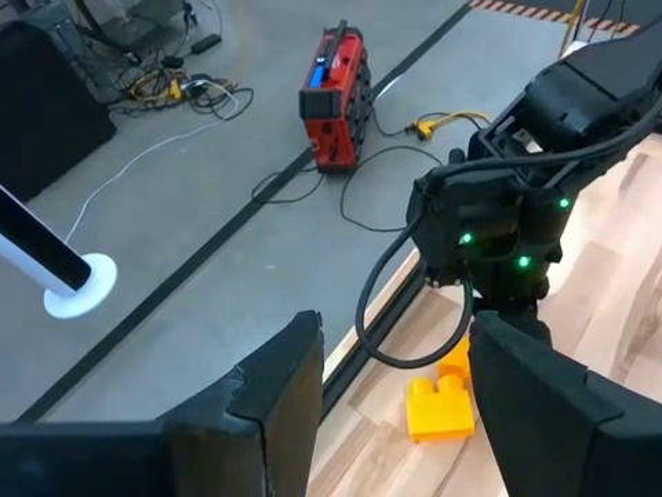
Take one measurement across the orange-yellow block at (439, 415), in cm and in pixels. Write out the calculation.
Physical span ≈ 5.8 cm
Endpoints: (438, 380), (441, 440)
Span in pixels = √((441 - 438)² + (440 - 380)²) = 60 px
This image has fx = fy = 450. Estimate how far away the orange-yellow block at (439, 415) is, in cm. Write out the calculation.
Distance = focal length · physical span / span in pixels = 450 · 5.8 / 60 = 43.5 cm
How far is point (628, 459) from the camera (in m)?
0.052
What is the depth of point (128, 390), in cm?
149.1
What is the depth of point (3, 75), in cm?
187.9
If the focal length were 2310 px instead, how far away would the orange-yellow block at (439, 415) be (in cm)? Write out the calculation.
Distance = focal length · physical span / span in pixels = 2310 · 5.8 / 60 = 223.3 cm
